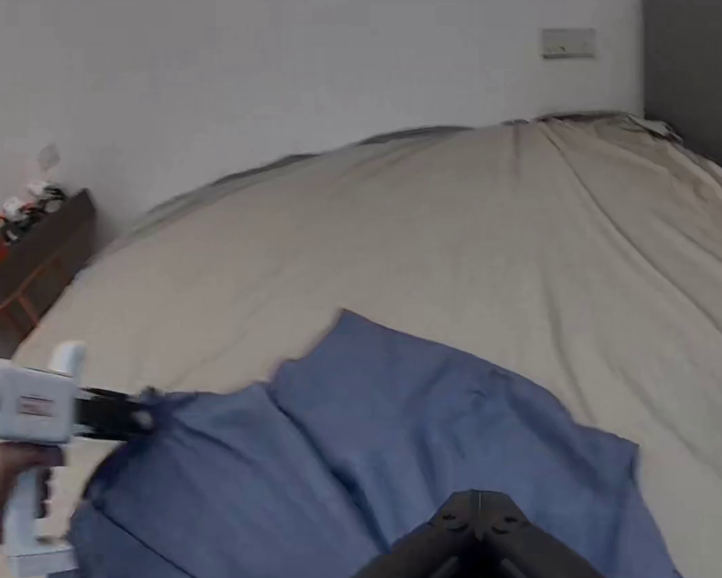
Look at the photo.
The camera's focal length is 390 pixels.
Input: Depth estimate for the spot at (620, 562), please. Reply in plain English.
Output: I'd estimate 17.4 cm.
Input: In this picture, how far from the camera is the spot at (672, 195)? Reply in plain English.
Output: Around 52.4 cm.
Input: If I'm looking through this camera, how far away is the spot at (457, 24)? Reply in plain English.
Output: About 100.1 cm.
